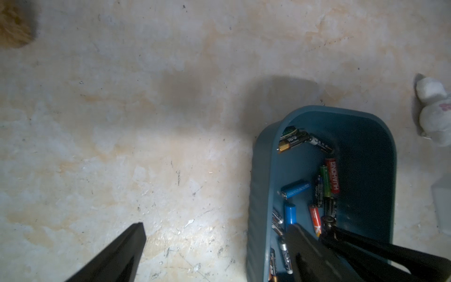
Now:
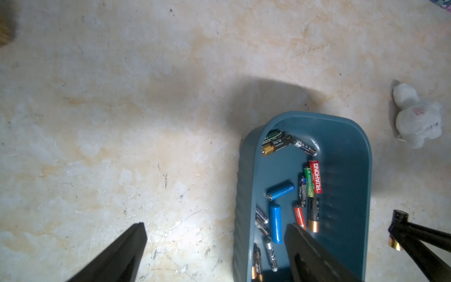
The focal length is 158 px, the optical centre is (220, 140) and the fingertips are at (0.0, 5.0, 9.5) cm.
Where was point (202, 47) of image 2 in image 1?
[215, 43]
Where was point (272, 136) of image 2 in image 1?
[287, 133]
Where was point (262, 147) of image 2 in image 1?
[278, 144]
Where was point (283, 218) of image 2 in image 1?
[298, 219]
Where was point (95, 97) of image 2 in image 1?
[110, 94]
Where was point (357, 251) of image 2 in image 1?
[380, 254]
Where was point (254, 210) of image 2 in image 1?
[271, 209]
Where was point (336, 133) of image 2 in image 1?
[356, 129]
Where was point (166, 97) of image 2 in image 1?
[179, 94]
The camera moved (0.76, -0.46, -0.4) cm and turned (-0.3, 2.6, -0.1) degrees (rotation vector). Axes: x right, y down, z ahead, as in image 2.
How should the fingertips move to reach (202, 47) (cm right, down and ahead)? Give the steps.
Match in image 1: (215, 43)
Lens distortion: small
Corrected for the turn = (215, 43) rotated by (0.3, -2.6, 0.1) degrees = (208, 42)
Parallax in x = 208 - 202 = 6 px, too small to triangulate
Depth ≈ 20.4 cm
Right of the camera ≈ -2.4 cm
Down from the camera ≈ -11.3 cm
Offset = (right, down, depth) - fingertips = (-2.4, -11.3, 20.4) - (0.0, 5.0, 9.5) = (-2.4, -16.3, 10.9) cm
Is that point where the fingertips would close? no
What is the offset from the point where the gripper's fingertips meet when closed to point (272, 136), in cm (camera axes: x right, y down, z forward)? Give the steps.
Match in image 1: (287, 133)
Lens distortion: small
Corrected for the turn = (287, 133) rotated by (0.3, -2.6, 0.1) degrees = (279, 132)
Parallax in x = 279 - 272 = 7 px, too small to triangulate
Depth ≈ 22.0 cm
Right of the camera = (x - centre x) × depth / focal length = (272 - 220) × 22.0 / 158 = 7.2 cm
Down from the camera = (y - centre y) × depth / focal length = (136 - 140) × 22.0 / 158 = -0.6 cm
Offset = (right, down, depth) - fingertips = (7.2, -0.6, 22.0) - (0.0, 5.0, 9.5) = (7.2, -5.6, 12.5) cm
Is that point where the fingertips would close? no
